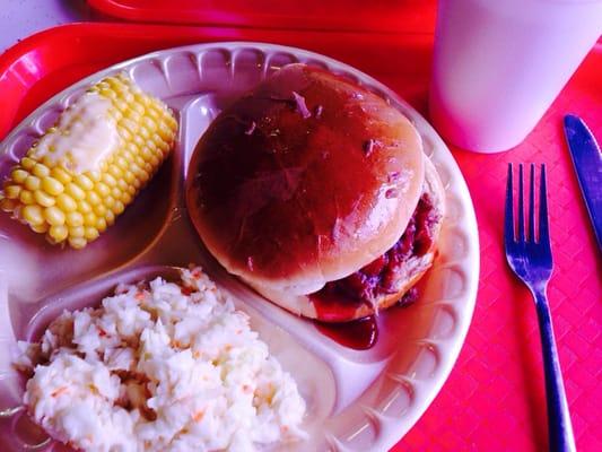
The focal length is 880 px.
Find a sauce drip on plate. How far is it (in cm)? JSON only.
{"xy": [352, 332], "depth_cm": 41.4}
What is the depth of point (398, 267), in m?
0.404
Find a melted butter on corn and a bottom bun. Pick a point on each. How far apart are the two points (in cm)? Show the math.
Melted butter on corn: at (80, 136), depth ≈ 40.0 cm
Bottom bun: at (383, 300), depth ≈ 40.4 cm
Difference in the image plane ≈ 15.7 cm
Depth difference = 40.4 − 40.0 = 0.4 cm
Distance = √(difference in the image plane² + depth difference²) = √(15.7² + 0.4²) = 15.7 cm
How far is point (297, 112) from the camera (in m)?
0.400
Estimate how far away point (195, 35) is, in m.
0.491
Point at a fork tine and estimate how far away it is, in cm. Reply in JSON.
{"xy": [543, 210], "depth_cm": 43.6}
